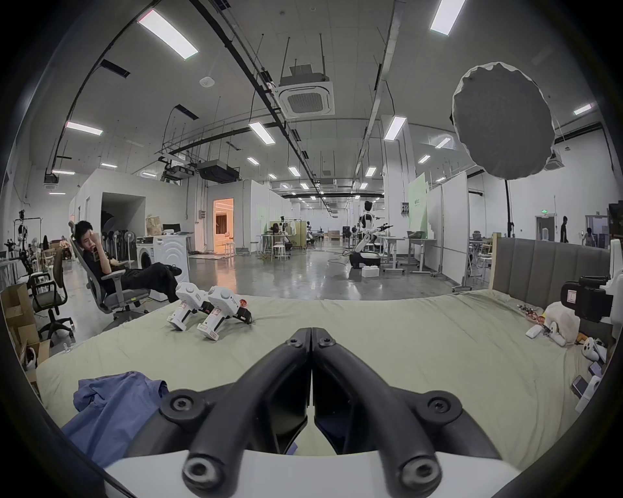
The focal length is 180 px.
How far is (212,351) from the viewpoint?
475 mm

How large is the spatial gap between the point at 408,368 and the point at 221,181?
8.003 m

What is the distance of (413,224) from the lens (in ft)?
12.728

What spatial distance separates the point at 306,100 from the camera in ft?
8.607

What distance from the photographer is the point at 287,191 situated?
7.772 meters

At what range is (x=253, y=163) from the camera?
7.161 m

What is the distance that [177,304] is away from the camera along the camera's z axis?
2.595 ft

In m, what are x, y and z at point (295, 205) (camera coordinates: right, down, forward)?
(-0.716, -1.886, 7.646)

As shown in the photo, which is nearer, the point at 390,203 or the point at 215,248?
the point at 390,203

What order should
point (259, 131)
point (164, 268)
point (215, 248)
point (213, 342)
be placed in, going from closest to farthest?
1. point (213, 342)
2. point (164, 268)
3. point (259, 131)
4. point (215, 248)

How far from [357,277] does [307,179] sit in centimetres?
580.1

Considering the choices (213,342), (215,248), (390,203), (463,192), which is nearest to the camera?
(213,342)

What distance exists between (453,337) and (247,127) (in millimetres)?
5475

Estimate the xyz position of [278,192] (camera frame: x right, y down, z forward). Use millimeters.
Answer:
(-1509, -2568, 7891)

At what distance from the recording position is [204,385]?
32.3 cm

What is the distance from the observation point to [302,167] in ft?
24.893

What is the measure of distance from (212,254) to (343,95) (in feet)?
23.081

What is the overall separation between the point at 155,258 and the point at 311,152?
739.2 cm

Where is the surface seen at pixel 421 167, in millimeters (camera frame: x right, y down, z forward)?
(4474, -3327, 6153)

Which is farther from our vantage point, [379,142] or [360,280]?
[379,142]

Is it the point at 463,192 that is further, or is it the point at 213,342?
the point at 463,192

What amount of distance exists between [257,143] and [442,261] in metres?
7.198

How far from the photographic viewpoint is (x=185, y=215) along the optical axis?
20.941ft
